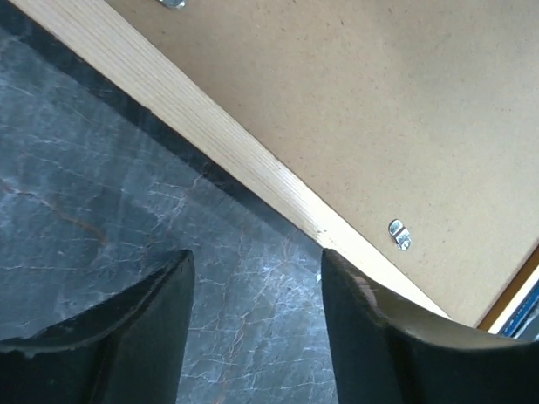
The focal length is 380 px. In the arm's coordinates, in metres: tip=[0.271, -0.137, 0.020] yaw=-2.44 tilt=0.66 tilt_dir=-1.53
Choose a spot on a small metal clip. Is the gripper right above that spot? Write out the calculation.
Small metal clip: pixel (397, 230)
Spot straight below the gripper: (240, 242)
Gap right in the image ≈ 0.082 m
Gap up in the image ≈ -0.008 m, ignoring height (the point only appears above the landing spot because of the viewpoint)
Image right, in the arm's axes = (cos(yaw), sin(yaw)) = (cos(-2.44), sin(-2.44)) = (-0.764, -0.645)
Image up, in the arm's axes = (-sin(yaw), cos(yaw)) = (0.645, -0.764)
Move = gap right × image right + gap up × image up = 0.082 × (-0.764, -0.645) + (-0.008) × (0.645, -0.764) = (-0.068, -0.047) m
New position = tip + move = (0.271, -0.137) + (-0.068, -0.047) = (0.203, -0.184) m
Distance to move = √((-0.068)² + (-0.047)²) = 0.083 m
Lined up (within 0.02 m)? 0.083 ≥ 0.02, so no
